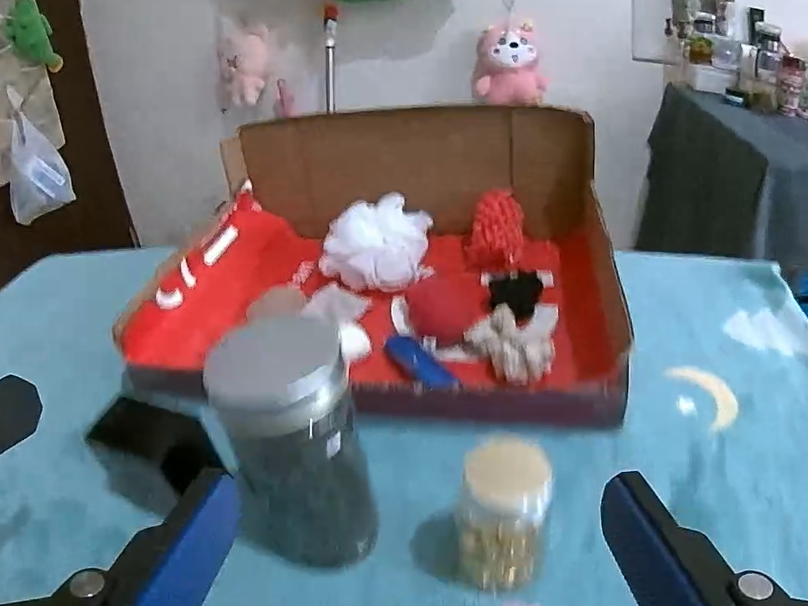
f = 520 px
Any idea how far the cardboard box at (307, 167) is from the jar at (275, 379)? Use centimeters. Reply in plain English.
~37.8 centimetres
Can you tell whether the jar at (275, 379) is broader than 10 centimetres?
no
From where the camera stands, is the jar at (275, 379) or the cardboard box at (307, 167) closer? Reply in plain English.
The jar, I think.
